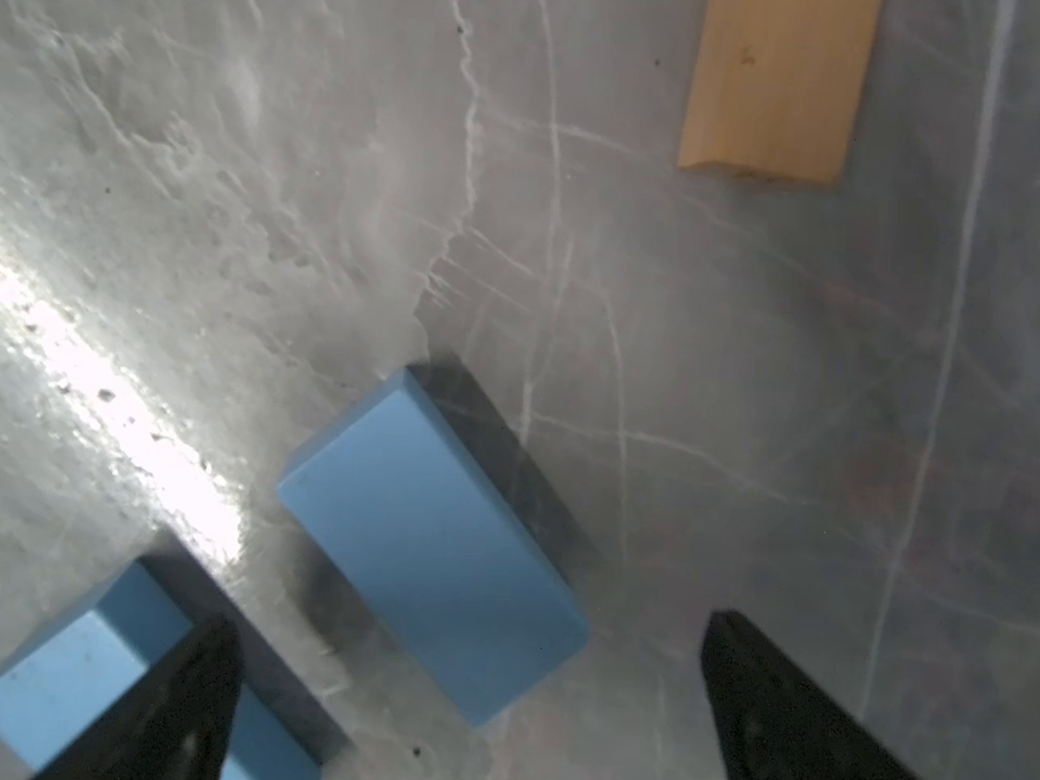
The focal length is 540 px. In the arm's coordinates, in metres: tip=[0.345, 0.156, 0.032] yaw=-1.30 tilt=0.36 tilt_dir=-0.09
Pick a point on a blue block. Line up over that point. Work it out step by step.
Blue block: at (436, 542)
Where the gripper would land: (467, 633)
Gap right in the image ≈ -0.006 m
Gap up in the image ≈ 0.017 m
Image right, in the arm's axes = (cos(yaw), sin(yaw)) = (cos(-1.30), sin(-1.30)) = (0.267, -0.964)
Image up, in the arm's axes = (-sin(yaw), cos(yaw)) = (0.964, 0.267)
Move = gap right × image right + gap up × image up = -0.006 × (0.267, -0.964) + 0.017 × (0.964, 0.267) = (0.015, 0.010) m
New position = tip + move = (0.345, 0.156) + (0.015, 0.010) = (0.360, 0.166) m
Length of the move = √(0.015² + 0.010²) = 0.018 m
Lined up already (within 0.02 m)? 0.018 < 0.02, so yes
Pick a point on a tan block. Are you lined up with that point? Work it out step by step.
Tan block: at (790, 23)
Where the gripper would land: (467, 633)
Gap right in the image ≈ 0.054 m
Gap up in the image ≈ 0.101 m
Image right, in the arm's axes = (cos(yaw), sin(yaw)) = (cos(-1.30), sin(-1.30)) = (0.267, -0.964)
Image up, in the arm's axes = (-sin(yaw), cos(yaw)) = (0.964, 0.267)
Move = gap right × image right + gap up × image up = 0.054 × (0.267, -0.964) + 0.101 × (0.964, 0.267) = (0.112, -0.025) m
New position = tip + move = (0.345, 0.156) + (0.112, -0.025) = (0.457, 0.131) m
Length of the move = √(0.112² + (-0.025)²) = 0.115 m
Lined up (within 0.02 m)? 0.115 ≥ 0.02, so no
